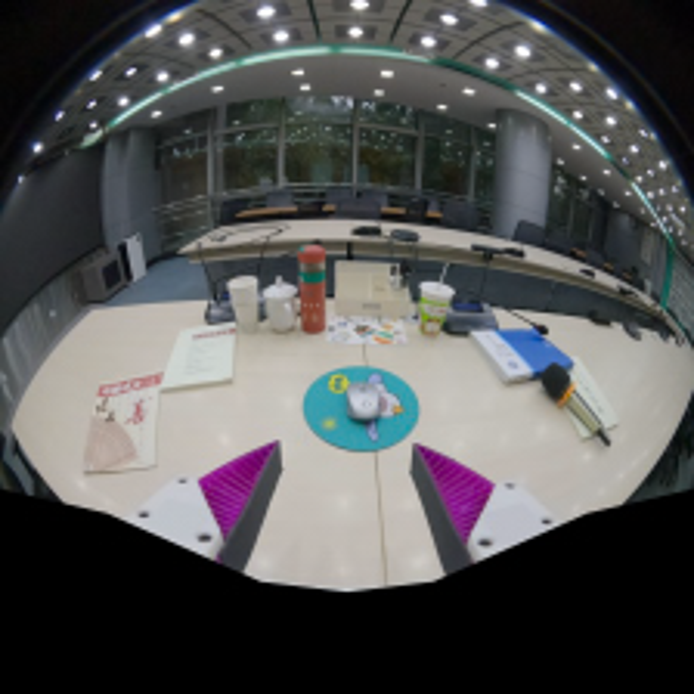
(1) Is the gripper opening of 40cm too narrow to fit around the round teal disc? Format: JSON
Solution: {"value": false}
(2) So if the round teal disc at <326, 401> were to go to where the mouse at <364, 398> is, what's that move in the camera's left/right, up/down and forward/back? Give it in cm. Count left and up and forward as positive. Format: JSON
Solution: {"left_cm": -6.9, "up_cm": 1.3, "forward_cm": -3.5}
